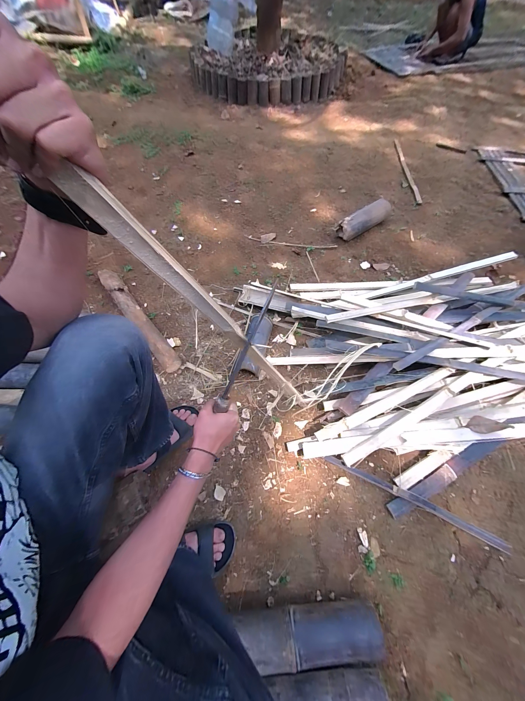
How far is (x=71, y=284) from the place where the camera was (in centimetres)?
31.1

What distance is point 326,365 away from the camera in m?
0.869

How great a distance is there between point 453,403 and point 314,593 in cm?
69.2

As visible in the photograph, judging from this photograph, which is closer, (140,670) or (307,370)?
(140,670)

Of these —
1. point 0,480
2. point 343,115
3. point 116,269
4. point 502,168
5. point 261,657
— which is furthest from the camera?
point 343,115

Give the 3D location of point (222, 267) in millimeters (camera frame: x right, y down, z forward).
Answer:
(-193, -401, 1130)

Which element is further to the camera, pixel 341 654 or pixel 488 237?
pixel 488 237

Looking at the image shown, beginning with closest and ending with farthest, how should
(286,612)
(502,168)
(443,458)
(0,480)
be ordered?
(0,480), (286,612), (443,458), (502,168)

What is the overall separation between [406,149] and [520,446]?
81.18 inches

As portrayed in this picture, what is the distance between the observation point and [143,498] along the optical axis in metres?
0.564

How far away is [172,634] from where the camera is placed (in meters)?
0.324

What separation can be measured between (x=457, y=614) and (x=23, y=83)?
3.581 feet

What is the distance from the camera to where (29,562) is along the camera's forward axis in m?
0.279

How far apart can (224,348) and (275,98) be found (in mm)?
2451

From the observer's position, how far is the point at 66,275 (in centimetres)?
29.8

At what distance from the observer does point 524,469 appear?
698mm

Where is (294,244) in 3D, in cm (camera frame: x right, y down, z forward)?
(16.8, -55.4, 122.3)

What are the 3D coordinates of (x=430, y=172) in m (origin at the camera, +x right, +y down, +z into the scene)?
(1.162, -1.230, 1.624)

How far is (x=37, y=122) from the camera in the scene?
0.158m

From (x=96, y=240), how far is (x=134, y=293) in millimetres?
414

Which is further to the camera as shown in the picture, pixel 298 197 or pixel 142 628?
pixel 298 197

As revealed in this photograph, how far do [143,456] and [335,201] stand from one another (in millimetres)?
1588

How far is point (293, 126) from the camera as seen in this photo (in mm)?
1857
